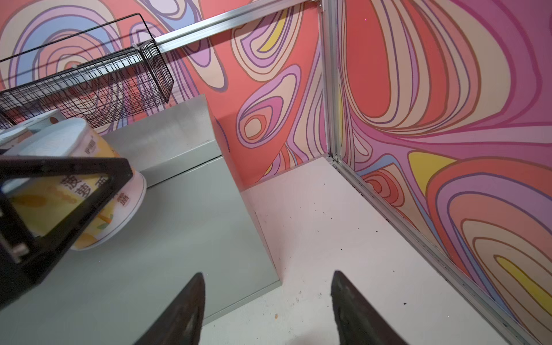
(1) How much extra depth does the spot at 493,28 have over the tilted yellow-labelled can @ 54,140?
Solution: 9.0 centimetres
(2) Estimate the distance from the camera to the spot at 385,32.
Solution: 36.4 centimetres
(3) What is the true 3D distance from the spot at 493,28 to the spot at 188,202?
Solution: 41.2 centimetres
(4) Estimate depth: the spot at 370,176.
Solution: 59.0 centimetres
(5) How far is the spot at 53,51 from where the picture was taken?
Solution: 43.0 centimetres
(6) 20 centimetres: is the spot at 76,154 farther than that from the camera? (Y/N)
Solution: N
